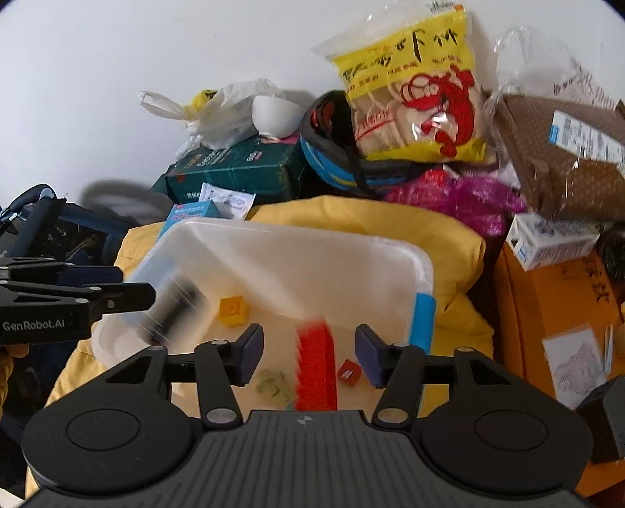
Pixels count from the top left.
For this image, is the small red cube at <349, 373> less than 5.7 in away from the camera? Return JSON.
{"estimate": false}
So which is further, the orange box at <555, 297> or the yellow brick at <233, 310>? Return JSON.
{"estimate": "yellow brick"}
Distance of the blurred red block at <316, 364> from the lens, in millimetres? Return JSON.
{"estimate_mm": 126}
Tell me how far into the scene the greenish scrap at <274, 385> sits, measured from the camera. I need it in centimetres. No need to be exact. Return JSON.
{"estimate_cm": 31}
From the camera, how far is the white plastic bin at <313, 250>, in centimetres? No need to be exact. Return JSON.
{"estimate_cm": 27}
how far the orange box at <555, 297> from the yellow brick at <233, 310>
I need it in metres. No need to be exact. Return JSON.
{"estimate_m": 0.38}
